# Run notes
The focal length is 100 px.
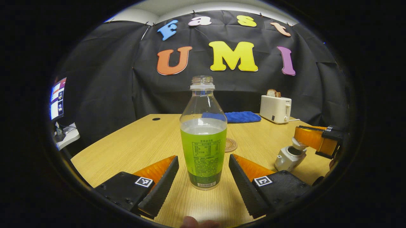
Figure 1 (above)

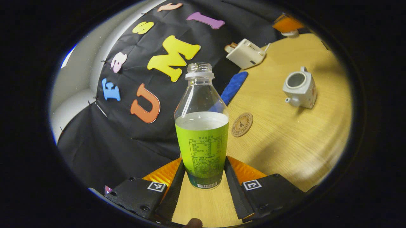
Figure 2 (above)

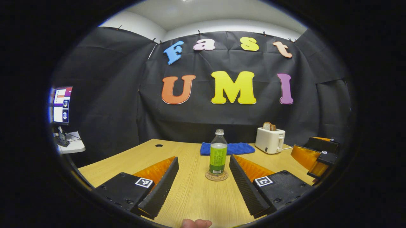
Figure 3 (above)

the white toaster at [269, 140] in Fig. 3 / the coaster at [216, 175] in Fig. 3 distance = 0.377 metres
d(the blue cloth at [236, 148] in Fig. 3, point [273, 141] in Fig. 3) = 0.230 metres
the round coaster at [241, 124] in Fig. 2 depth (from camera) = 0.303 metres
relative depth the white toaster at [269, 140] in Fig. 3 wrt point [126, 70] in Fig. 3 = -0.161 metres
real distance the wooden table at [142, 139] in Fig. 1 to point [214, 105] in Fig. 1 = 0.343 metres
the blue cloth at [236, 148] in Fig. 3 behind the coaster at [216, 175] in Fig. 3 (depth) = 0.239 metres
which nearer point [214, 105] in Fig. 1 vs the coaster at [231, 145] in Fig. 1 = Point [214, 105] in Fig. 1
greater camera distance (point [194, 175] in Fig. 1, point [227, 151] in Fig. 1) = Point [227, 151] in Fig. 1
